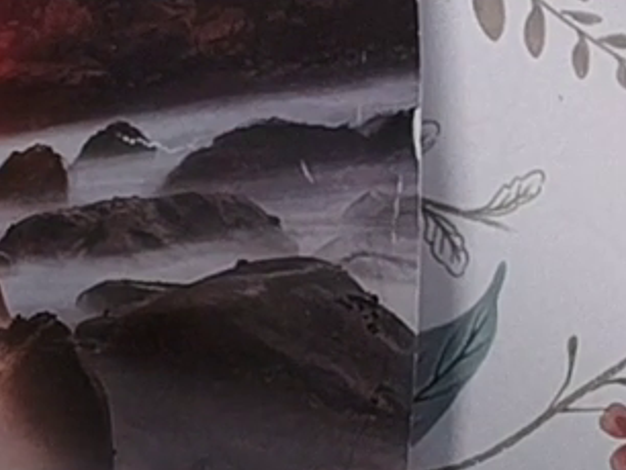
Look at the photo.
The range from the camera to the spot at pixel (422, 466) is 10 centimeters.
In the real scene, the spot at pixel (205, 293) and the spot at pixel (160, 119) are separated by 4 centimeters, point to point.
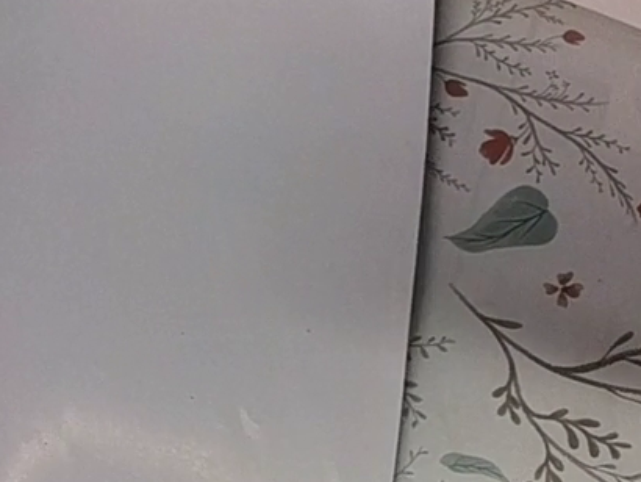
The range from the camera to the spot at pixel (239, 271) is 19 centimeters.
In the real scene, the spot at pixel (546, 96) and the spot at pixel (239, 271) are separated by 12 centimeters, point to point.
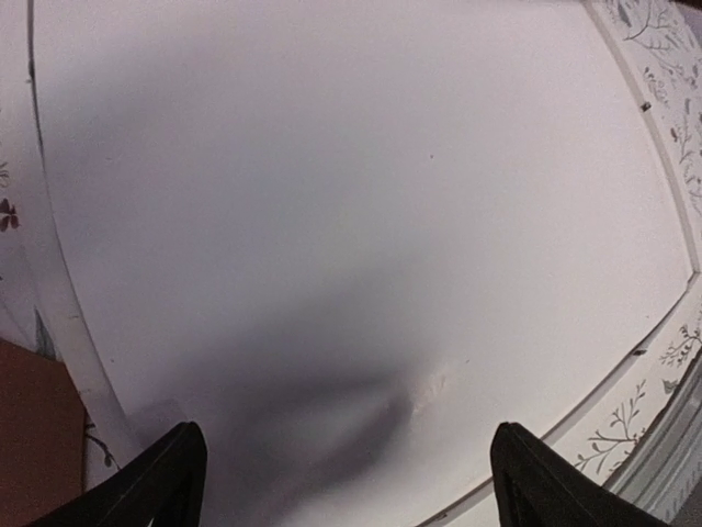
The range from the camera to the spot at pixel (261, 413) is 11 centimeters.
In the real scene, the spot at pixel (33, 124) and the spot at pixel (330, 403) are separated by 15 centimeters, point to point.
